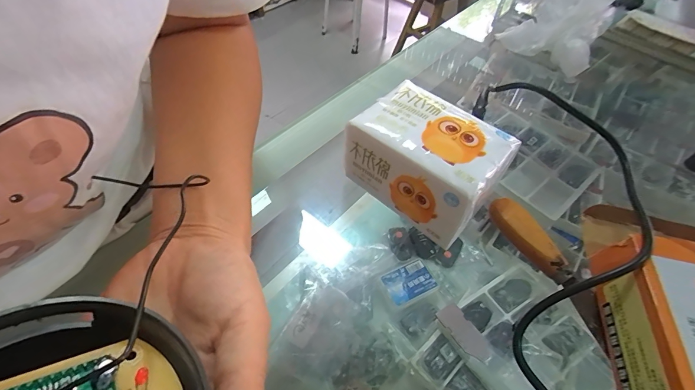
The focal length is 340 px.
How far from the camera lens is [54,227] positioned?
0.594 ft

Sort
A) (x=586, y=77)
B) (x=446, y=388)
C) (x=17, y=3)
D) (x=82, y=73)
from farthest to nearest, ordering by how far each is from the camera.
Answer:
(x=586, y=77) → (x=446, y=388) → (x=82, y=73) → (x=17, y=3)

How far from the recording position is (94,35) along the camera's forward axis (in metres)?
0.14

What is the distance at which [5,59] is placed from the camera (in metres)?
0.12

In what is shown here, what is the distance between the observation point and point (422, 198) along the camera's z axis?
26.6 cm

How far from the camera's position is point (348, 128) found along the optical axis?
276 mm

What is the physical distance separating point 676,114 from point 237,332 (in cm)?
96.3

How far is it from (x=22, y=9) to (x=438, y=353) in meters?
0.53

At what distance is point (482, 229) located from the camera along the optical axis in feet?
2.05

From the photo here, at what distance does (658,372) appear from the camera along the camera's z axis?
0.651ft

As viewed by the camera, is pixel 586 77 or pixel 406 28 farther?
pixel 406 28

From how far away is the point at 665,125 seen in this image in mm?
744

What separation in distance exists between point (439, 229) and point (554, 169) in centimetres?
44.1

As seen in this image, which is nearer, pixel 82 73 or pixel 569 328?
pixel 82 73

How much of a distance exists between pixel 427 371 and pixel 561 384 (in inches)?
6.65

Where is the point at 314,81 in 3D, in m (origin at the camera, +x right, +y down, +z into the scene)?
(-0.222, -0.760, 2.275)

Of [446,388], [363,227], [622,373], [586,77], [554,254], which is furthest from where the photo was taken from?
[586,77]

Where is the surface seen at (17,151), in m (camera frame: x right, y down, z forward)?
(-0.131, -0.017, 0.136)

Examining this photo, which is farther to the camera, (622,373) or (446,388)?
(446,388)

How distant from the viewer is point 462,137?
0.864 feet

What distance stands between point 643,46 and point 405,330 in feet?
1.84

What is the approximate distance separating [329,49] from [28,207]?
7.134 ft

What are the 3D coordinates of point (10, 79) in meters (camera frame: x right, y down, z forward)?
(-0.122, -0.042, 0.124)
